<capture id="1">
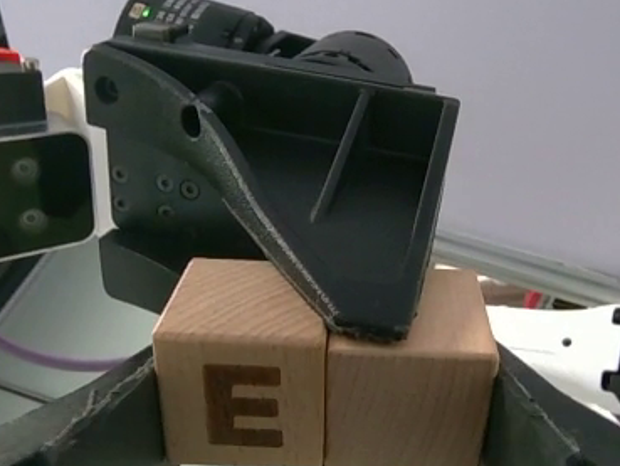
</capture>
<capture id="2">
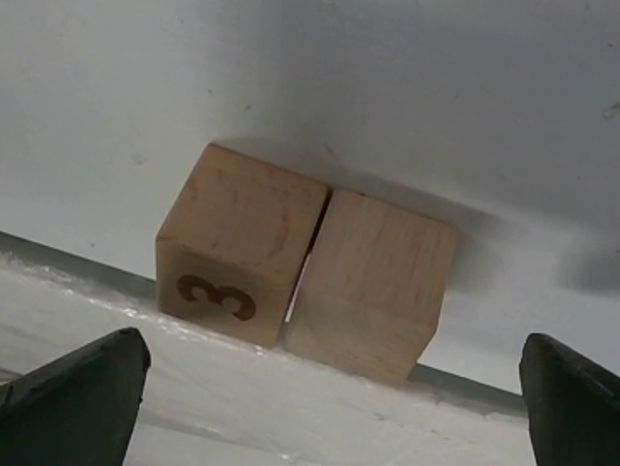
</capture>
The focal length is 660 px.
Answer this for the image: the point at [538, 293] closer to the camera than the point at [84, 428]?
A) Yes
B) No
B)
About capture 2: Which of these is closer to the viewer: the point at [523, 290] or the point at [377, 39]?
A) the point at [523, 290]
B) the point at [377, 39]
B)
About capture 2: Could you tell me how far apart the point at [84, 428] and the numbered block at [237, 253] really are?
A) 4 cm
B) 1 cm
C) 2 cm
A)
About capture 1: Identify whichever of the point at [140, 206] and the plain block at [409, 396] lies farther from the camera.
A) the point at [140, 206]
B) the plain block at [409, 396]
A)
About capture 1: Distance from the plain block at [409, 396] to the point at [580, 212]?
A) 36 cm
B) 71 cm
B)
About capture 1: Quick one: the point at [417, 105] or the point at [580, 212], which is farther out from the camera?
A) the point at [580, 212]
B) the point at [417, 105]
A)
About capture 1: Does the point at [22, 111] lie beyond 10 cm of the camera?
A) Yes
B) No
A)
